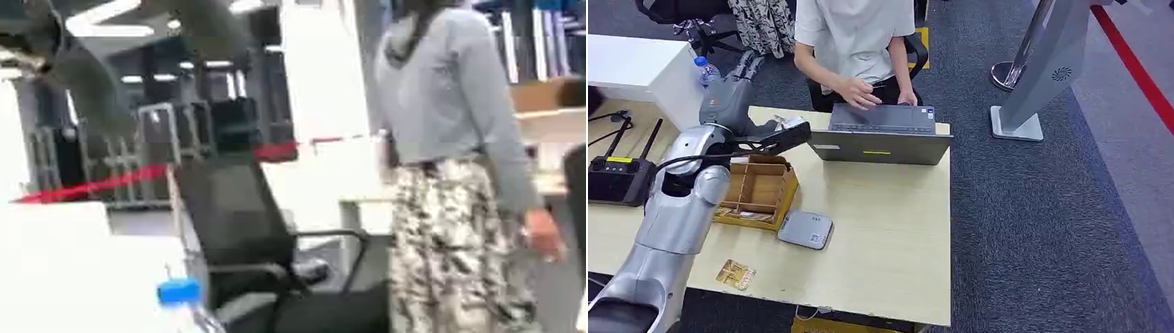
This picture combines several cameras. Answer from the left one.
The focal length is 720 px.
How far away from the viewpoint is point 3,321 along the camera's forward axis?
504 mm

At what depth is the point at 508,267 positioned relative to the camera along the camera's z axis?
6.496 ft

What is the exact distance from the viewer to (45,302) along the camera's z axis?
20.73 inches

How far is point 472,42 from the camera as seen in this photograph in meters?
1.943

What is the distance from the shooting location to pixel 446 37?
195.3 cm
